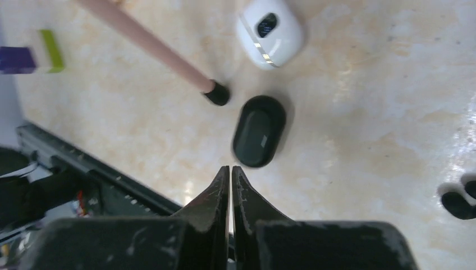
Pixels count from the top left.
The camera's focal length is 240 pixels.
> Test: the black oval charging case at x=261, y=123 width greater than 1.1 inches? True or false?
True.
